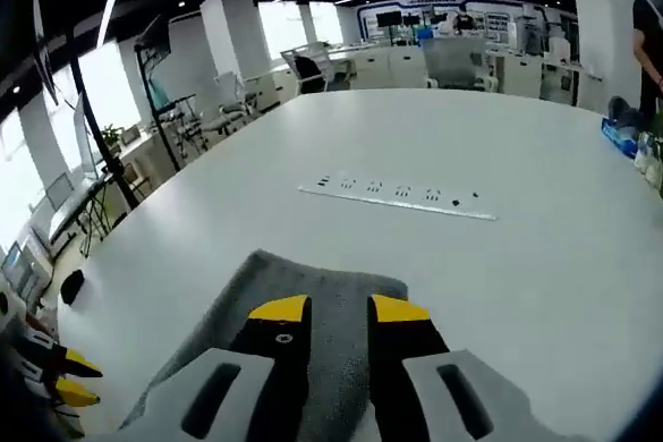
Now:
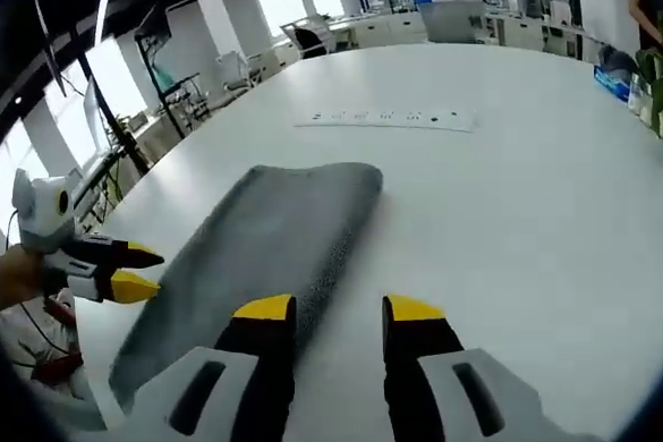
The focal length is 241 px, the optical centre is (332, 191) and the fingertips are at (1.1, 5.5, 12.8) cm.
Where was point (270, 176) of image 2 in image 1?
[276, 270]
